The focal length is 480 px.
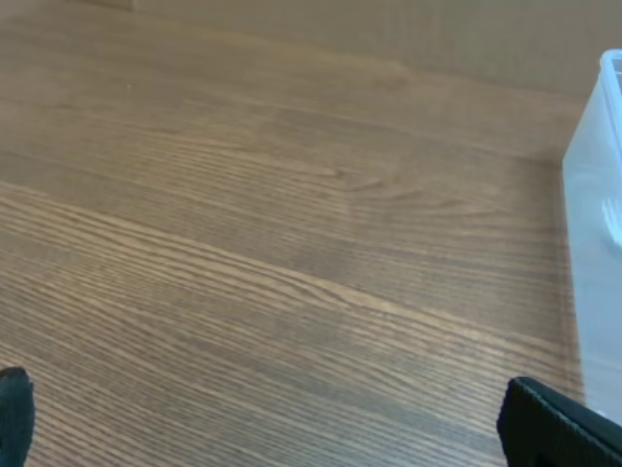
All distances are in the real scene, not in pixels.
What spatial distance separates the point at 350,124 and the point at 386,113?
1.88 inches

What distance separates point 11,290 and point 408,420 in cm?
24.1

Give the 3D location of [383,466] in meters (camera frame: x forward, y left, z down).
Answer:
(0.232, -0.034, 0.110)

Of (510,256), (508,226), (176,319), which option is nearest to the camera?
(176,319)

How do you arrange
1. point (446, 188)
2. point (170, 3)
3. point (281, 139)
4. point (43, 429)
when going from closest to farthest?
point (43, 429) < point (446, 188) < point (281, 139) < point (170, 3)

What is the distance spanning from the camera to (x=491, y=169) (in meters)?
0.431

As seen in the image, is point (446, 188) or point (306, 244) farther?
point (446, 188)

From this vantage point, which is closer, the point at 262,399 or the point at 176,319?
the point at 262,399

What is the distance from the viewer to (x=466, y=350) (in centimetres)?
28.7

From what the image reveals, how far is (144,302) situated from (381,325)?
0.471 feet

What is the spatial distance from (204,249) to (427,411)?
169 mm

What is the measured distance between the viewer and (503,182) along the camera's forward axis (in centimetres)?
41.9

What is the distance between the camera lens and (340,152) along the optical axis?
42.7 centimetres

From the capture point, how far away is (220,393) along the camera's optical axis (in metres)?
0.247

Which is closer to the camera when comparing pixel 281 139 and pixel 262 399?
pixel 262 399

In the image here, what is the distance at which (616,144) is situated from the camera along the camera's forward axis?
29.6cm

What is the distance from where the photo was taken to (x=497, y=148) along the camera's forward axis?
0.457 meters

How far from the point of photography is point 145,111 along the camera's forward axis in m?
0.445

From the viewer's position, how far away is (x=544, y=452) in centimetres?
8.5

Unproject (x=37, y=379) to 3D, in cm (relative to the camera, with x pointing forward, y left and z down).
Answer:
(23.9, 14.2, 7.6)

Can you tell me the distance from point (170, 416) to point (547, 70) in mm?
533

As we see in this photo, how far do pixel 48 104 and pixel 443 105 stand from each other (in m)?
0.398

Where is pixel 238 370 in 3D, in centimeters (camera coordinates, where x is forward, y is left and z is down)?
(25.9, 3.9, 7.4)
